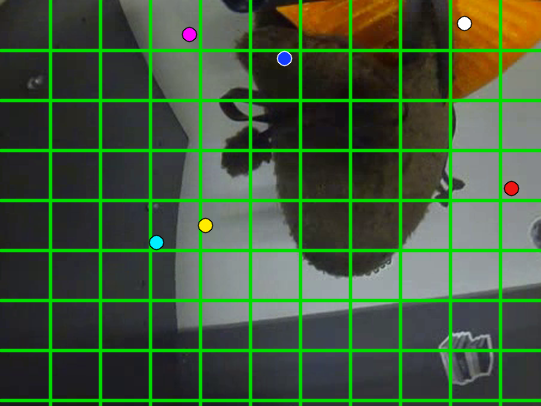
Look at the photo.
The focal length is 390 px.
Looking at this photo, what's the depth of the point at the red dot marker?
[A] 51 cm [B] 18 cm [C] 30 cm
C

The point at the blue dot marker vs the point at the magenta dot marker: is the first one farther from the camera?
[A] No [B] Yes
A

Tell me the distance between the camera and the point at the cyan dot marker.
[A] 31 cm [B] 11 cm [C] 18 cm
A

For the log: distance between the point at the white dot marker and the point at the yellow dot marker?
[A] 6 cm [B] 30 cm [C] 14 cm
B

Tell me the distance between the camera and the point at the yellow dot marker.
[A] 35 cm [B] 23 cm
A

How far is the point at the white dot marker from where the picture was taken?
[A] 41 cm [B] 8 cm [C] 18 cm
B

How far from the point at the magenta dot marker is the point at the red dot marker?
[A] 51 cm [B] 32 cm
B

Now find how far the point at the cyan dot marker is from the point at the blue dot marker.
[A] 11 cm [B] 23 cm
B

